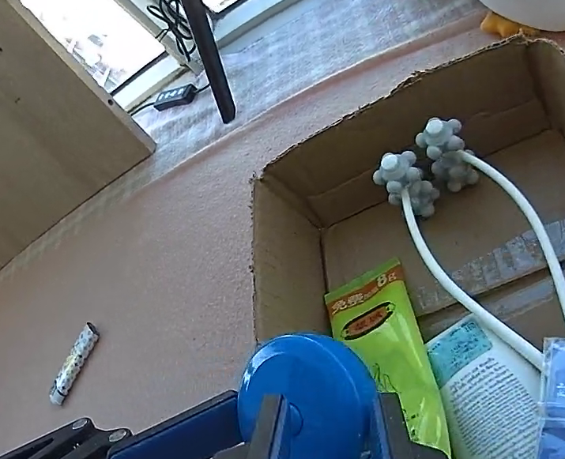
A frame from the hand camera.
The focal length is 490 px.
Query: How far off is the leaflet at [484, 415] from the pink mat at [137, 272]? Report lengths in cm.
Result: 32.9 cm.
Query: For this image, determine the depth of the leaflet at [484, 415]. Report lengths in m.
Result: 0.158 m.
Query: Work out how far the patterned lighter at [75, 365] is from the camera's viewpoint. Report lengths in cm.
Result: 39.8 cm.
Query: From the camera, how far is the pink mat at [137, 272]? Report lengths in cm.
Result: 41.6 cm.
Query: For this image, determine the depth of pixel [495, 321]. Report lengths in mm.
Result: 177 mm.
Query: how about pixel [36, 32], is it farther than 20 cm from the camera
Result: Yes.
